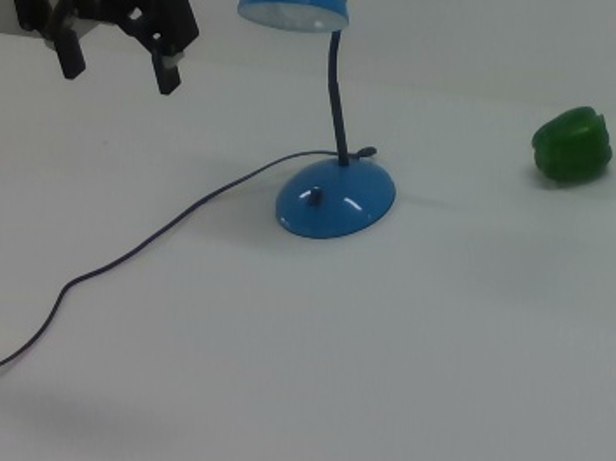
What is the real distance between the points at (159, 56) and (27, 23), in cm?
12.4
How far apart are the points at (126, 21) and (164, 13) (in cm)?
3.5
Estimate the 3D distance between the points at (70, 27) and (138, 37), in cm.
8.6
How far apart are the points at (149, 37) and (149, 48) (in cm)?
0.9
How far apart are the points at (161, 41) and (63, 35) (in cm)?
9.9
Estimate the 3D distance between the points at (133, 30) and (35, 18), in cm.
10.0
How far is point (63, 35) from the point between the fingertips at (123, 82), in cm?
6.0
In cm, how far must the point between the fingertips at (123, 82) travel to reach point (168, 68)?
6.1
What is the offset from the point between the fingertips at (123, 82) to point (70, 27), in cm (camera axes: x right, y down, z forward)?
-4.2, -4.6, -0.5
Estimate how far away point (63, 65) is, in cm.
87.8
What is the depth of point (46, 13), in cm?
87.5
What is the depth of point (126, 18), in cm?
81.7
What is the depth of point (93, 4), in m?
0.81
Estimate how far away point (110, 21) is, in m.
0.83
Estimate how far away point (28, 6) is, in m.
0.85
